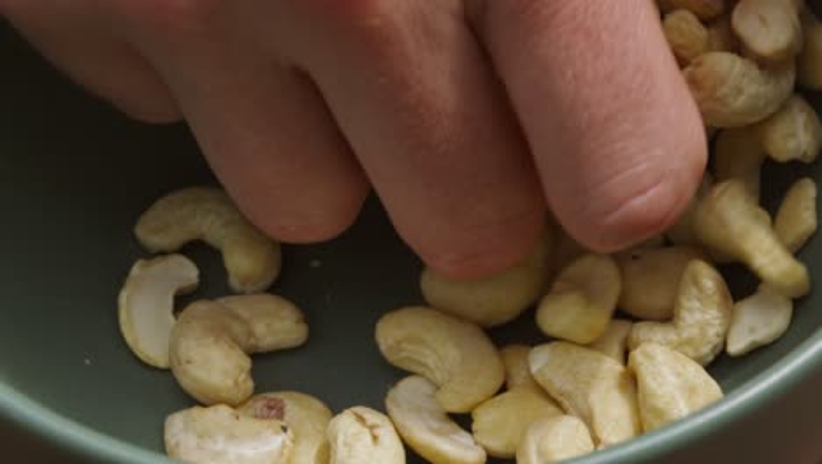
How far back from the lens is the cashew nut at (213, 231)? approximately 15.2 in
